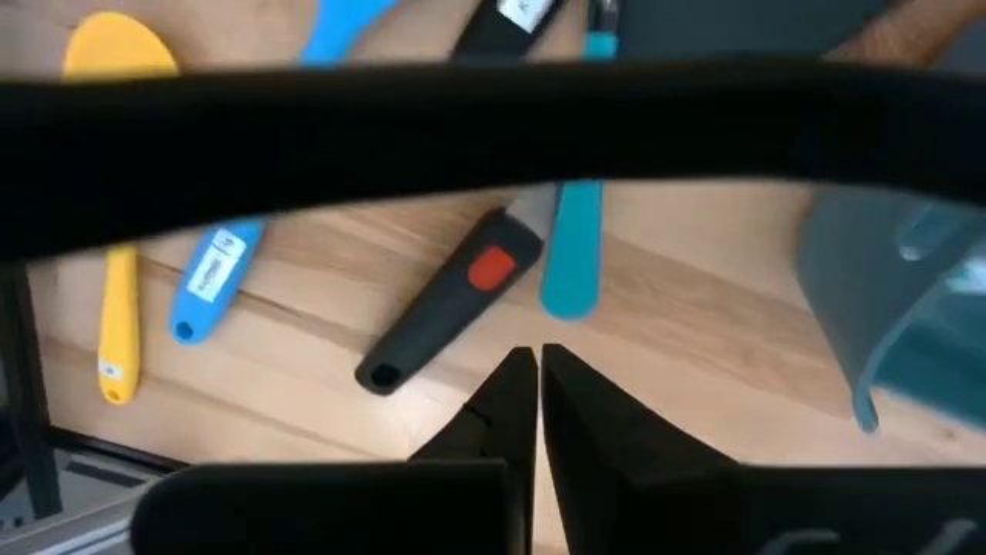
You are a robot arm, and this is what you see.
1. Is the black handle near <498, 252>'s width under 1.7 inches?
yes
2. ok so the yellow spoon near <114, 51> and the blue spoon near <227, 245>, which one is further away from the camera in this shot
The blue spoon is further.
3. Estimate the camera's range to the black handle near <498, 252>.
Around 7.4 inches.
